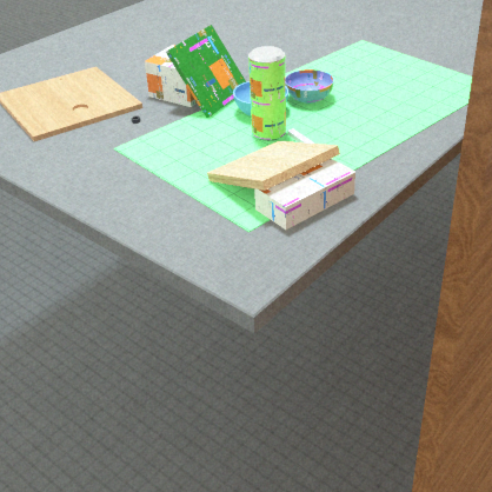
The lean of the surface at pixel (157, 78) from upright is 0 deg.
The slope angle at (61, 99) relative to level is 0 deg.
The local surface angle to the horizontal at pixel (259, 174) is 20 deg.
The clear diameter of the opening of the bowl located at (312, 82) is 79 mm.
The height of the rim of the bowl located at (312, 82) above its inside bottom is 33 mm.
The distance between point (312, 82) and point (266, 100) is 199 mm.
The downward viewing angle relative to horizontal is 38 deg.
